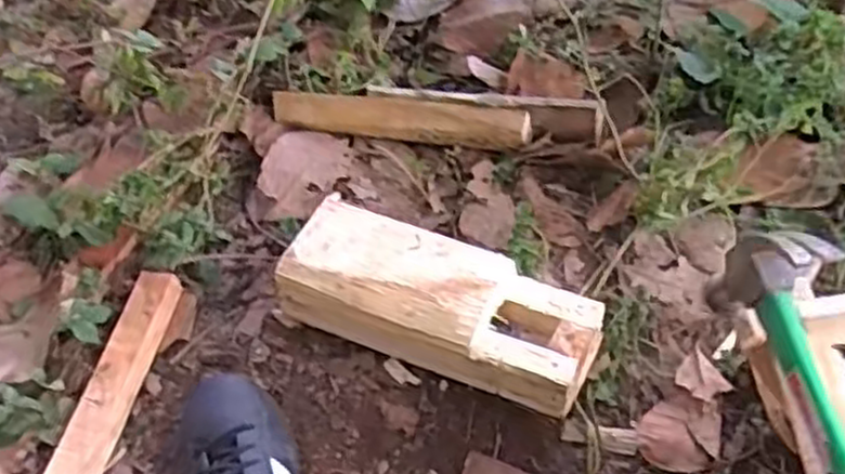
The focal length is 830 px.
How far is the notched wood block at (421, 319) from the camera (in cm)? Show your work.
Edge pixels: (285, 250), (592, 365)
Physical size ≈ 27.9 cm
Size in pixels = √((592 - 285)² + (365 - 250)²) = 328 px
Depth = focal length · physical size / size in pixels = 830 · 27.9 / 328 = 70.6 cm
